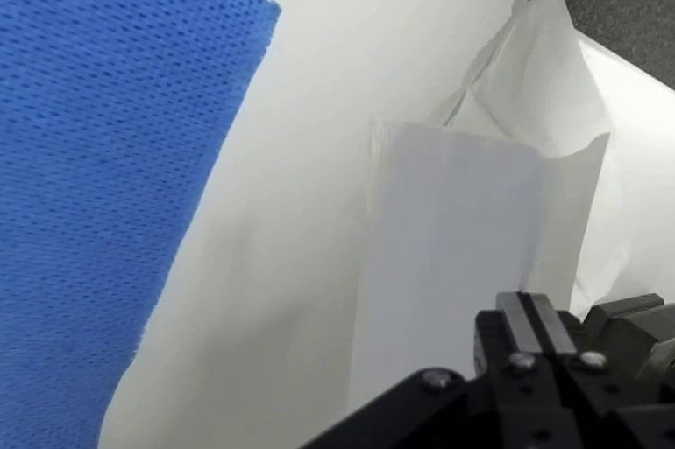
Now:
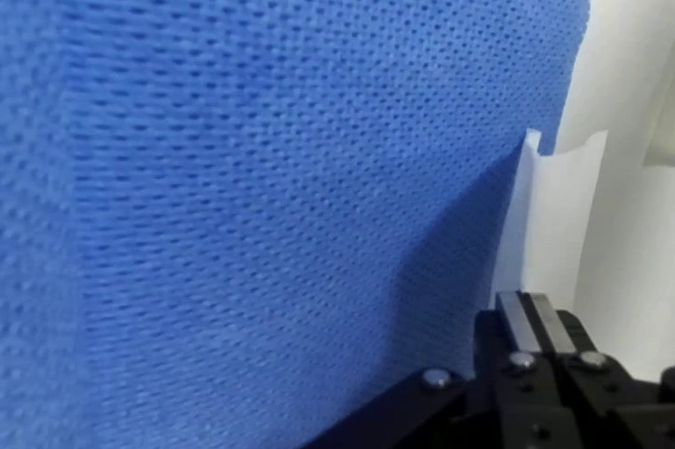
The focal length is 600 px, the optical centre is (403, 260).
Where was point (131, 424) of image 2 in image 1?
out of view
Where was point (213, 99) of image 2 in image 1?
out of view
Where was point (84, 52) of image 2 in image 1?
out of view
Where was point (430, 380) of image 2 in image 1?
on the gripper
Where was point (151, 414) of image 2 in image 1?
out of view
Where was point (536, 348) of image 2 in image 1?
on the gripper
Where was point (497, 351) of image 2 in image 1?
on the gripper
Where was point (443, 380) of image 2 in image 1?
on the gripper
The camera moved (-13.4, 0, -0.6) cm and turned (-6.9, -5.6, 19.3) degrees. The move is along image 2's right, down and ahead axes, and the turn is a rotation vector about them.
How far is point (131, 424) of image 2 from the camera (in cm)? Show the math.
Match in image 1: out of view, so can't triangulate
Depth by eye ≈ 14.3 cm
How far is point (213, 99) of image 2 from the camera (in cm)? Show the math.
Match in image 1: out of view, so can't triangulate
Depth by eye ≈ 12.7 cm
